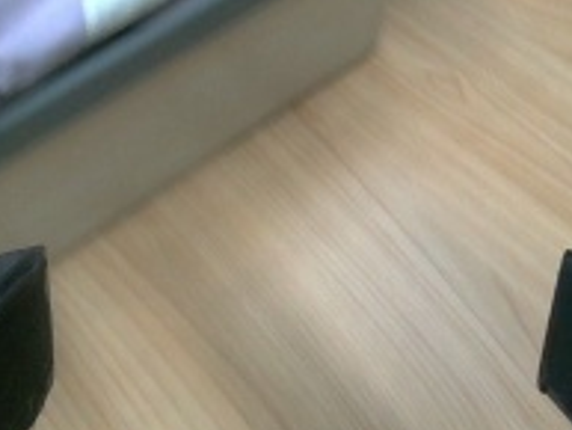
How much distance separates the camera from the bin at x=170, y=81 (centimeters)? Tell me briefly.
The depth at the bin at x=170, y=81 is 22.6 centimeters.
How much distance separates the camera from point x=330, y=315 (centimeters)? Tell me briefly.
The depth at point x=330, y=315 is 24.6 centimeters.
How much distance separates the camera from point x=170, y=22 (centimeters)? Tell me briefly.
The depth at point x=170, y=22 is 20.5 centimeters.
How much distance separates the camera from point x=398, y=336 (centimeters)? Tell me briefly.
The depth at point x=398, y=336 is 24.0 centimeters.
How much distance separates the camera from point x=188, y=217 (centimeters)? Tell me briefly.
The depth at point x=188, y=217 is 27.0 centimeters.
